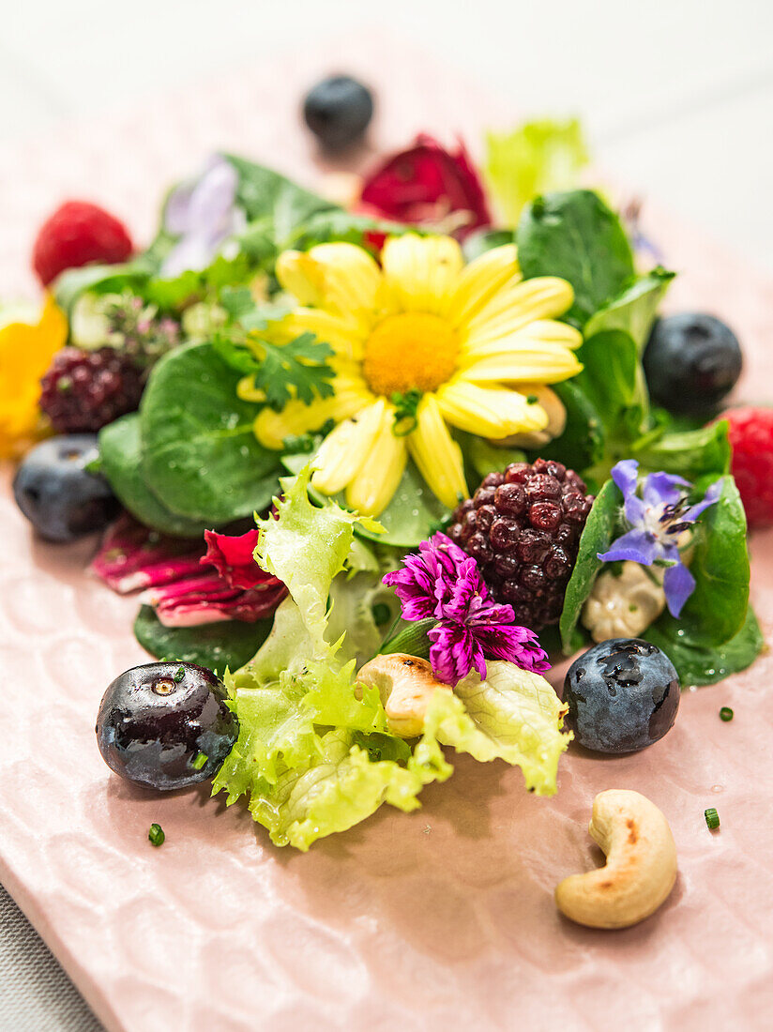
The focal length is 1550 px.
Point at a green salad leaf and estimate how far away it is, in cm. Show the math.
Position in the image: (340, 721)
Edge pixels: (256, 557), (547, 793)
Size in pixels = sqrt((547 - 256)**2 + (793 - 557)**2) = 375 px
Actual size ~ 4.9 cm
Depth = focal length * actual size / size in pixels = 1550 * 4.9 / 375 = 20.3 cm
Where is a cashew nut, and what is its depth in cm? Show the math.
Position in the image: (625, 864)
Edge pixels: (598, 927), (647, 798)
Size in pixels = sqrt((647 - 598)**2 + (927 - 798)**2) = 138 px
Actual size ~ 1.7 cm
Depth = focal length * actual size / size in pixels = 1550 * 1.7 / 138 = 19.1 cm
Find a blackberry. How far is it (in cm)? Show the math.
Position in the image: (526, 537)
Edge pixels: (524, 626), (526, 462)
Size in pixels = sqrt((526 - 524)**2 + (626 - 462)**2) = 164 px
Actual size ~ 2.2 cm
Depth = focal length * actual size / size in pixels = 1550 * 2.2 / 164 = 20.8 cm
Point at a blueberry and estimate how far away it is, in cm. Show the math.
Position in the image: (166, 725)
Edge pixels: (96, 730), (237, 720)
Size in pixels = sqrt((237 - 96)**2 + (730 - 720)**2) = 141 px
Actual size ~ 1.8 cm
Depth = focal length * actual size / size in pixels = 1550 * 1.8 / 141 = 19.8 cm
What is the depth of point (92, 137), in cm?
34.1
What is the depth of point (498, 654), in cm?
20.5
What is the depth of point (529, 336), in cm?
22.8
